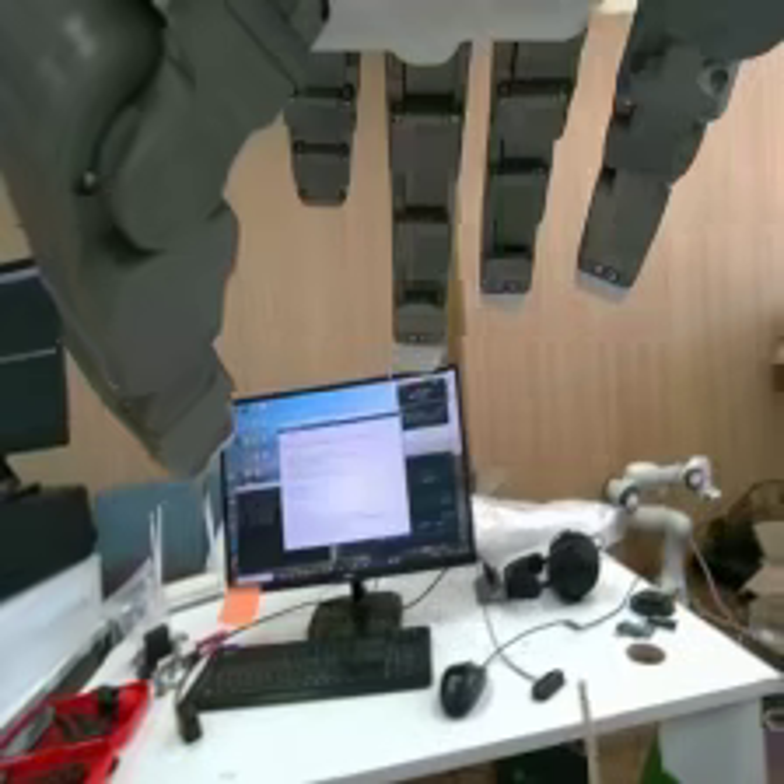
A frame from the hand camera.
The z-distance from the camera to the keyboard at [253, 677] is 88.0 centimeters.
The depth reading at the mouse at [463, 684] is 75.0 centimeters.
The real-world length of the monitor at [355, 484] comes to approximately 53.1 centimeters.
